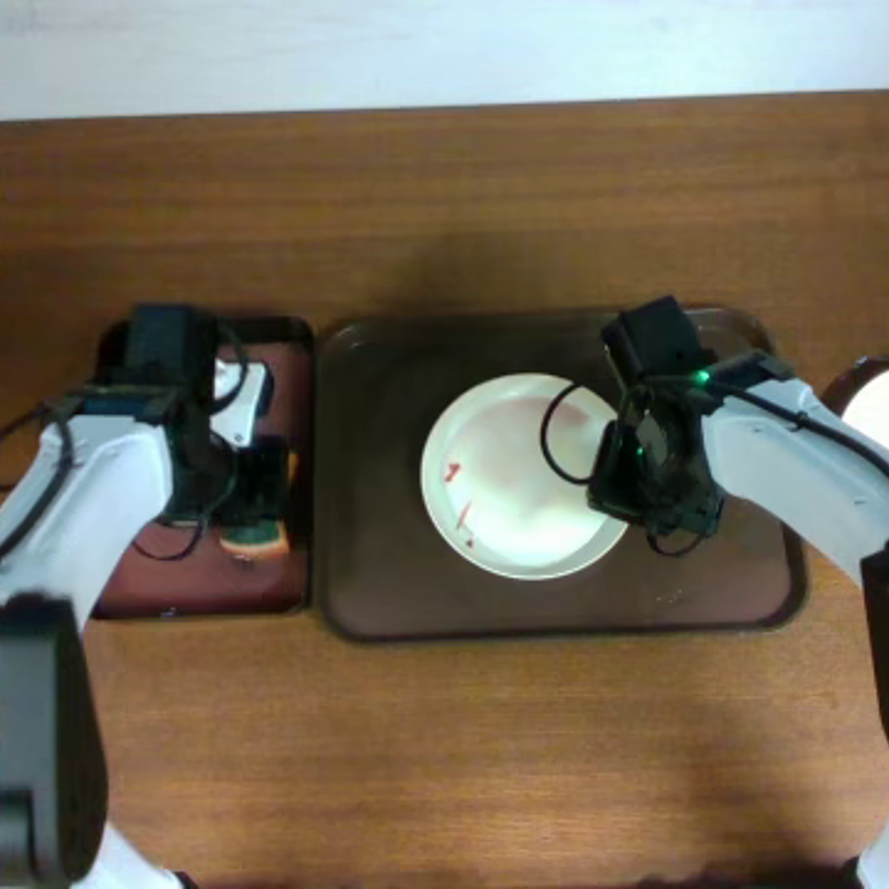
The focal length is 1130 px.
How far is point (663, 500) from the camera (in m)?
0.809
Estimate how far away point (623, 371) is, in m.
0.777
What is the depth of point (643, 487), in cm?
81.6
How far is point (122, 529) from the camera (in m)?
0.589
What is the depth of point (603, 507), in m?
0.844
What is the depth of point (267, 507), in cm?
81.8
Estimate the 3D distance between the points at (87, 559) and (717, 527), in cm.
47.3
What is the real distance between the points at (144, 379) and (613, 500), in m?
0.344
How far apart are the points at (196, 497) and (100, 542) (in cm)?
20.5
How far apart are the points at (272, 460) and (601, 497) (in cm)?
24.3
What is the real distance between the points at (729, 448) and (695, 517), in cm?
20.9
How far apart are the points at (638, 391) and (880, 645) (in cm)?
30.1
